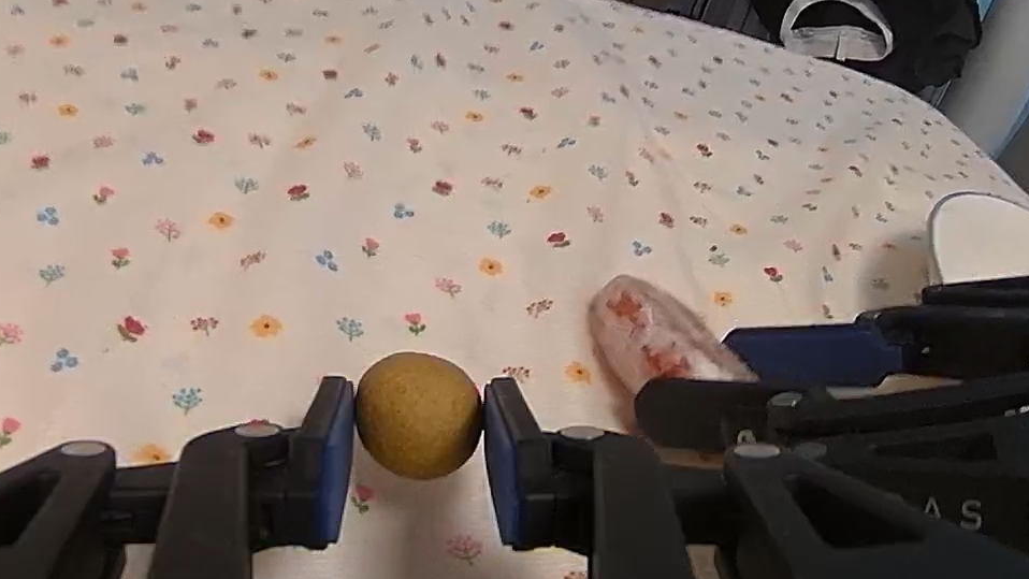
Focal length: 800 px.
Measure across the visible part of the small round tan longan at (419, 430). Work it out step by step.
Actual size ≈ 2.5 cm
Opposite edges: (419, 353), (419, 478)
Size in the image = 478 - 353 = 125 px
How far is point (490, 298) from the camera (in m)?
0.240
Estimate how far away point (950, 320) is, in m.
0.179
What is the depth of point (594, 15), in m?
0.440
